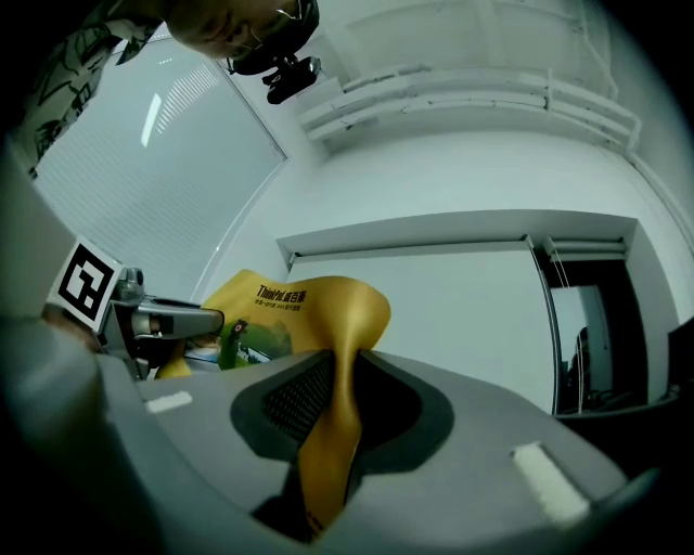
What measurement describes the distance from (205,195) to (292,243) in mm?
530

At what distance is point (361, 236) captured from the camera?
78.7 centimetres

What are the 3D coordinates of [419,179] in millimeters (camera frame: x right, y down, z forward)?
(370, -483, 736)

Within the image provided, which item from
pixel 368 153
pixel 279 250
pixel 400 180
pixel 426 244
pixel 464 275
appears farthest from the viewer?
pixel 368 153

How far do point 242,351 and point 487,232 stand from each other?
2.860 ft

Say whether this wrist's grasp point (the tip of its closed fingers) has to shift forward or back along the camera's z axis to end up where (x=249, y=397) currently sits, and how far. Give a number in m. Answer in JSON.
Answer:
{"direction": "back", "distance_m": 0.057}

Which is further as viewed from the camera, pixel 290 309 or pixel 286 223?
pixel 286 223

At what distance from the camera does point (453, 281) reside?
581 mm

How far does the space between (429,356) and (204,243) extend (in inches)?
40.51

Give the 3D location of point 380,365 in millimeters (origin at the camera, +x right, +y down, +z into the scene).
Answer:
(18, 49, 79)

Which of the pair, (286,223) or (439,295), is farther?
(286,223)

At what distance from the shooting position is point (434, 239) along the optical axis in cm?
68.5

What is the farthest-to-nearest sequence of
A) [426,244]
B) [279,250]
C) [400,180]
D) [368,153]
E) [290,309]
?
[368,153] > [279,250] > [400,180] > [426,244] > [290,309]

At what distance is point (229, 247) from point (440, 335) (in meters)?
0.980

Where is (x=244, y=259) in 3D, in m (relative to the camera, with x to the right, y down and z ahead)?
(-0.530, -0.071, 0.769)

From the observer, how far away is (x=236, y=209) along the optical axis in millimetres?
745

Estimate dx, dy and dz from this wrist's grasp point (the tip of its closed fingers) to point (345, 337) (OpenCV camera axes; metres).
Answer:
(0.006, -0.009, 0.002)

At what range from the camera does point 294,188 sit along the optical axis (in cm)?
109.4

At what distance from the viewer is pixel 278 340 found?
0.488 feet

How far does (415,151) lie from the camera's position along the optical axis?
909 mm

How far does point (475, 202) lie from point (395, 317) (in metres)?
0.573

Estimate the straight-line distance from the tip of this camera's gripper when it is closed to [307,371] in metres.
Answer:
0.032

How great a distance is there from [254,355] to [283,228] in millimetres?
974

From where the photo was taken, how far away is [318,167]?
1.348 meters

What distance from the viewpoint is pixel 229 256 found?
2.274 ft

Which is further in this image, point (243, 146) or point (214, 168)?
point (243, 146)

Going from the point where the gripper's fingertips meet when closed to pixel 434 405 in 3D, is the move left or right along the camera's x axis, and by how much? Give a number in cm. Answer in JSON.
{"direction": "right", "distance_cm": 3.9}
